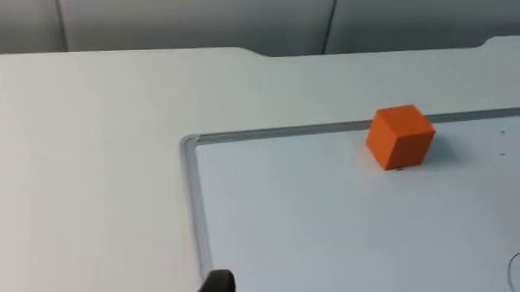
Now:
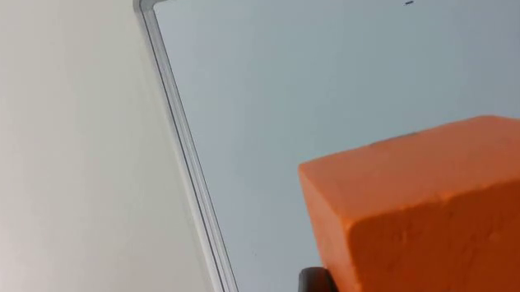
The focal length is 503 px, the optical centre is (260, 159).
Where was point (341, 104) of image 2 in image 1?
[344, 234]
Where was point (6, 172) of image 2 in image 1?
[40, 255]
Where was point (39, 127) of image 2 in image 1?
[78, 222]
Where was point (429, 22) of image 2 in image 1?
[418, 181]
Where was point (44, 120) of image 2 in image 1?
[84, 217]
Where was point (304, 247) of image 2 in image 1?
out of view
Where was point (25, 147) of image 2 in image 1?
[62, 236]
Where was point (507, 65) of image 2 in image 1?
[485, 222]
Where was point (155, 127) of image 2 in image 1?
[180, 233]
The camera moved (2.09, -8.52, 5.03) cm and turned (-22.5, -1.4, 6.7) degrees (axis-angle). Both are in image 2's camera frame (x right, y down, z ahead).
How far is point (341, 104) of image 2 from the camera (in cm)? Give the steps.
Same point in image 1: (344, 234)
Lens distortion: small
With the camera's turn undone = (344, 234) rotated by (22.5, 1.4, -6.7) degrees = (355, 22)
Parallax in y = 22 − 104 = -82 px
Pixels from centre = 22 − 159 = -137 px
Depth = (focal length × move down − pixels from centre × move ahead) ÷ parallax = (503 × (-8.52) − (-137) × 5.03) ÷ (-82) = (-4285.56 − (-689.11)) ÷ (-82) = -3596.45 ÷ (-82) = 43.9 cm
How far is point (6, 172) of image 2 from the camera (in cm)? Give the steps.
Same point in image 1: (40, 255)
Lens distortion: small
With the camera's turn undone = (40, 255) rotated by (22.5, 1.4, -6.7) degrees = (57, 80)
Parallax in y = 80 − 172 = -92 px
Pixels from centre = 80 − 159 = -79 px
Depth = (focal length × move down − pixels from centre × move ahead) ÷ parallax = (503 × (-8.52) − (-79) × 5.03) ÷ (-92) = (-4285.56 − (-397.37)) ÷ (-92) = -3888.19 ÷ (-92) = 42.3 cm
